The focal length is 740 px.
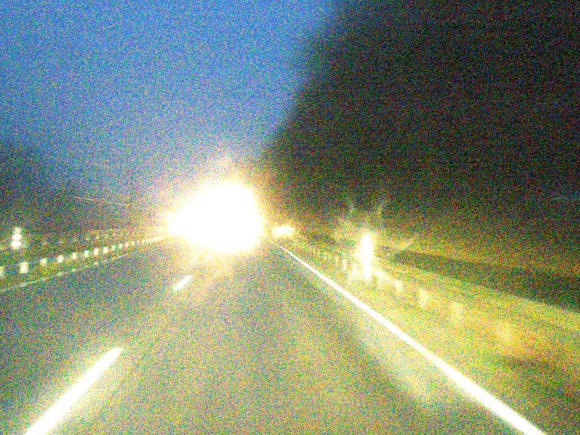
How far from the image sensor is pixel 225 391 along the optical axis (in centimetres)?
647

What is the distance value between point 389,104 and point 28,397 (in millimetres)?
28758

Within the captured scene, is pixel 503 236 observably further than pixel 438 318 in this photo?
Yes

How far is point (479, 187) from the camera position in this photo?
19.6 m

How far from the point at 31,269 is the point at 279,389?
50.3ft

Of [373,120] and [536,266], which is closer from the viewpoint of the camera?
[536,266]

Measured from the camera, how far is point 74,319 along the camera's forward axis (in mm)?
10885

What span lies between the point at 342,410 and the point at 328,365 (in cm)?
164

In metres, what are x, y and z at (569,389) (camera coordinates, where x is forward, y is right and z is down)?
(6.77, 2.53, 1.49)

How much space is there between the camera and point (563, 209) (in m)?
12.9

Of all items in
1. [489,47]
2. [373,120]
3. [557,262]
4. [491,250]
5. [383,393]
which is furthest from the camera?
[373,120]

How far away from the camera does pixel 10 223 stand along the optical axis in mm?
18070

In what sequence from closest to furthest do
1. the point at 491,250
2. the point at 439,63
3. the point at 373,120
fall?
the point at 491,250, the point at 439,63, the point at 373,120

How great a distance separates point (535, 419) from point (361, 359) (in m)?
2.52

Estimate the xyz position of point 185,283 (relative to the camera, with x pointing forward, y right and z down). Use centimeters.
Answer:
(1698, -241, 145)

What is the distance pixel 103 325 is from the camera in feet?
33.2

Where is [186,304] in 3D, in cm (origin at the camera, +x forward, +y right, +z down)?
(1255, -177, 142)

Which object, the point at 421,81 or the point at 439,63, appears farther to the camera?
the point at 439,63

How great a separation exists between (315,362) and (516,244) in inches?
258

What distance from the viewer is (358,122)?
131 ft

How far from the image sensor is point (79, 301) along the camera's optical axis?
43.3ft

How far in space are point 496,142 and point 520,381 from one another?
14052 mm

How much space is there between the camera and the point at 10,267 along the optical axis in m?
17.8
